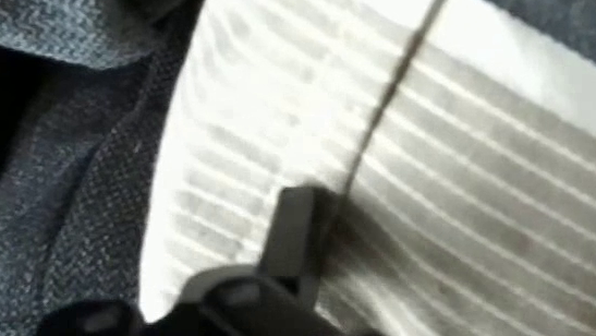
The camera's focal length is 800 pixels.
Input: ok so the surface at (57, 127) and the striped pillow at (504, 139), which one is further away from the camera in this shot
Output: Farther: the surface at (57, 127)
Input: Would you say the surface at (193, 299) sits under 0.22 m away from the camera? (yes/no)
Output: Yes.
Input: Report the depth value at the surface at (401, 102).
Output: 0.150 m, roughly.
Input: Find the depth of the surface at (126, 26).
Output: Approximately 0.244 m.
